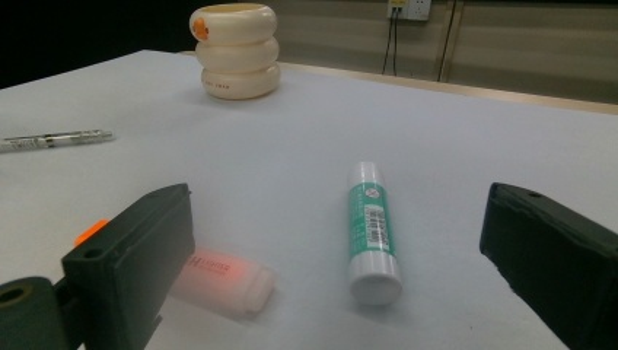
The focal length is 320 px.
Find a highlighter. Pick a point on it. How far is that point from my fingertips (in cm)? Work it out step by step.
Where the fingertips would meet: pixel (333, 192), depth ≈ 11.2 cm
Highlighter: pixel (222, 277), depth ≈ 15.7 cm
Forward = object depth − fingertip depth = 15.7 − 11.2 = 4.5 cm
Right of the fingertips ≈ -5.1 cm
Down from the fingertips ≈ 4.5 cm
Total distance = √(forward² + right² + down²) = √(4.5² + (-5.1)² + 4.5²) = 8.2 cm
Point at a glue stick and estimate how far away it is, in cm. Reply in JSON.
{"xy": [372, 231], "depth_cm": 16.7}
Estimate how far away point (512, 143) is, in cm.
28.8
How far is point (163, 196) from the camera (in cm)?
8.1
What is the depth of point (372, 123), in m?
0.331
